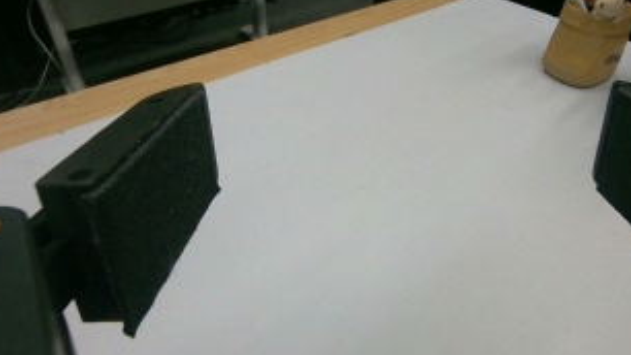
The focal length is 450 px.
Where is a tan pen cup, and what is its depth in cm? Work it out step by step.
Pixel: (590, 38)
Edge pixels: (556, 27), (622, 52)
Span in the image = sqrt((622 - 556)**2 + (52 - 27)**2) = 71 px
Physical span ~ 6.9 cm
Distance = focal length * physical span / span in the image = 450 * 6.9 / 71 = 43.7 cm
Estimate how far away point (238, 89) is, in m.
0.440
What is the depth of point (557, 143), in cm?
39.0
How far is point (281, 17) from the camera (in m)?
2.300
